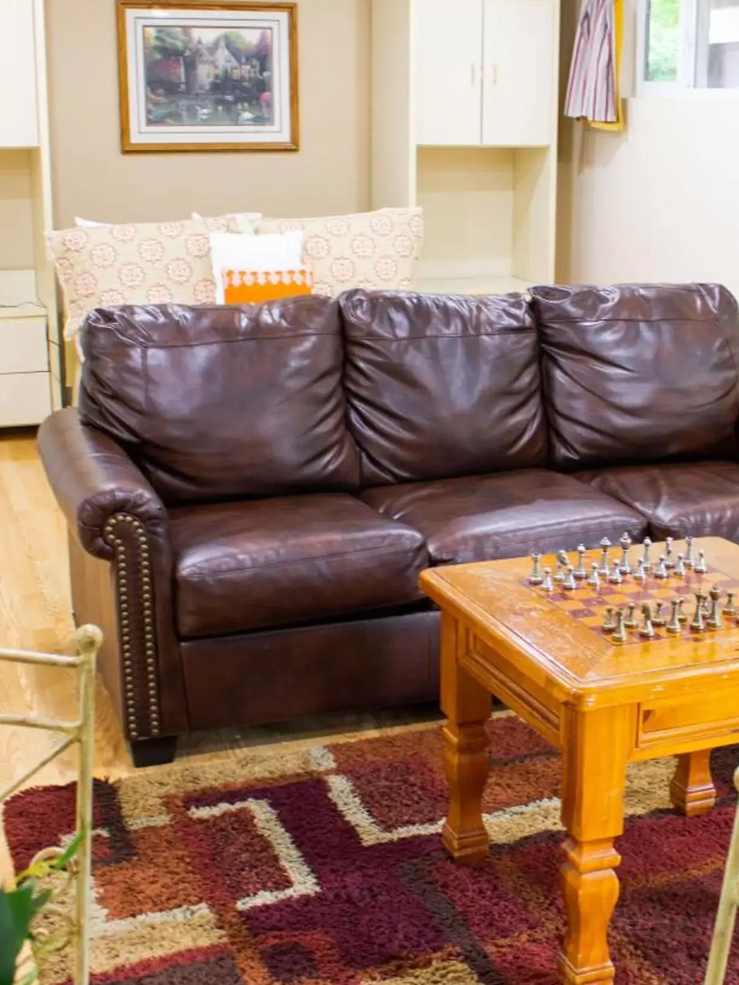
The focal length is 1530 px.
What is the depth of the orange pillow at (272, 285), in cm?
589.5
